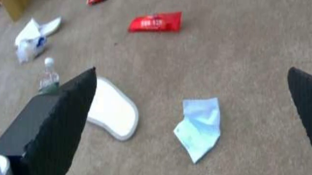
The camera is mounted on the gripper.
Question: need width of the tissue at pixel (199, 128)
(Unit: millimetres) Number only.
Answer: 110

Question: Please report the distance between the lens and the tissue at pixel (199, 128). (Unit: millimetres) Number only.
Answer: 530

